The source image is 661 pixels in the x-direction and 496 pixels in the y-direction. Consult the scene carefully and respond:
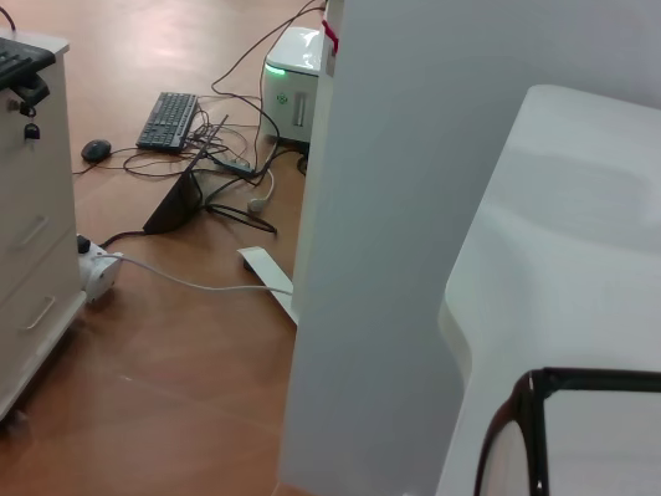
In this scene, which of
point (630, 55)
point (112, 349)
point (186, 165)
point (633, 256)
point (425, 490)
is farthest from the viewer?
point (186, 165)

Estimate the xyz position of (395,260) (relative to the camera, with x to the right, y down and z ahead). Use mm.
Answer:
(71, 14, 816)

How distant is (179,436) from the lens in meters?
1.378

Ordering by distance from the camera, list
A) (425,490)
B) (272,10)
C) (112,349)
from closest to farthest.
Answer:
(425,490) < (112,349) < (272,10)

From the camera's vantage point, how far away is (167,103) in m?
2.477

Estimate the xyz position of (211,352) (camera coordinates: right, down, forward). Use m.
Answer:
(-0.248, 0.218, 1.568)

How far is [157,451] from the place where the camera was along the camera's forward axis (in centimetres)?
134.3

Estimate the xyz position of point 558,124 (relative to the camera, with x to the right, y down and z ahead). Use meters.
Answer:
(0.169, -0.091, 0.563)

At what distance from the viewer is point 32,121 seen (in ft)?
3.986

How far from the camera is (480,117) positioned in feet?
2.282

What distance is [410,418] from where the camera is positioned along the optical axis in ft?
3.083

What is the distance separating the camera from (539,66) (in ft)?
2.145

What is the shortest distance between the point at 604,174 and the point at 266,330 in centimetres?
120.8

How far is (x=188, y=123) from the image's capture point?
94.75 inches

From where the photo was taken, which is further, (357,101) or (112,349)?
(112,349)

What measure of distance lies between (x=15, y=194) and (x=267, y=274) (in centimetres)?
70.7

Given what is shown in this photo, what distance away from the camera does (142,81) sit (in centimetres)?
263.2

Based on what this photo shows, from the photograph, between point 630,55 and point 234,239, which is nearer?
point 630,55

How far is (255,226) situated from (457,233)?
4.088 feet

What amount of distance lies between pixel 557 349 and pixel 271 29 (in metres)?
3.106

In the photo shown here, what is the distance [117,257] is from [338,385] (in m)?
0.865

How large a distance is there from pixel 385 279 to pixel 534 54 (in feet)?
0.965

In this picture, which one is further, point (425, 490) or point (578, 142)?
point (425, 490)
